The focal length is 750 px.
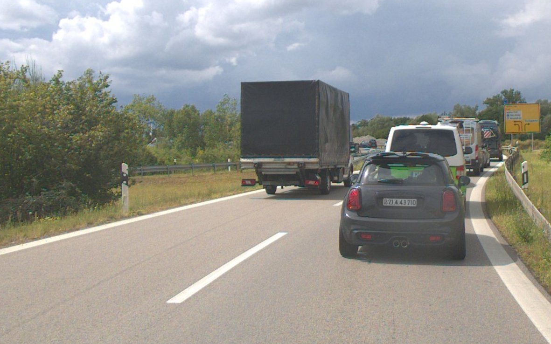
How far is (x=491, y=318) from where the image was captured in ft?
22.0

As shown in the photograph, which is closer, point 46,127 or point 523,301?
point 523,301

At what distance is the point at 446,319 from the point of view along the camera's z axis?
6.70 metres

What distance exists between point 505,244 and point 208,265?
4.75 m

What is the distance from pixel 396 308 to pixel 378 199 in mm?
2956

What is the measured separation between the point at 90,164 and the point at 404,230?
18662 millimetres

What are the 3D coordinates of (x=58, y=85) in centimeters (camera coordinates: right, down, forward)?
(-722, -278, 2587)

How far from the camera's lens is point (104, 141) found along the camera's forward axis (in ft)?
85.8

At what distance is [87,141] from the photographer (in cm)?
2373

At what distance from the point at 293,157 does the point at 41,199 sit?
7.12 meters

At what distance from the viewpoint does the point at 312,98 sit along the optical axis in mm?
20959

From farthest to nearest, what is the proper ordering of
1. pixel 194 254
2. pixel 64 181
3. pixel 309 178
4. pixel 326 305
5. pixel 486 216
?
pixel 64 181 > pixel 309 178 > pixel 486 216 > pixel 194 254 > pixel 326 305

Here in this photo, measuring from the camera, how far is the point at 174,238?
42.1ft

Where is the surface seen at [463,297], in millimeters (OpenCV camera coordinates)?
(1927, 1229, 7651)

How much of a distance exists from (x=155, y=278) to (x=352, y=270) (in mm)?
2375

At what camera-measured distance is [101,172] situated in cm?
2441

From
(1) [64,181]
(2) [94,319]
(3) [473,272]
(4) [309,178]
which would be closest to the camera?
(2) [94,319]

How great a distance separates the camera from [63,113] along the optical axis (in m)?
25.9

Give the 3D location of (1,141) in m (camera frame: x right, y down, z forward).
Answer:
(-7.50, -0.81, 21.54)

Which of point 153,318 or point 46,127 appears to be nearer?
point 153,318

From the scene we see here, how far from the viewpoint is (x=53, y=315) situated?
23.4 feet

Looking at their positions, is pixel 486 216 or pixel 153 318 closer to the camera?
pixel 153 318

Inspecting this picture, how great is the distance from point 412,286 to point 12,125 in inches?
699
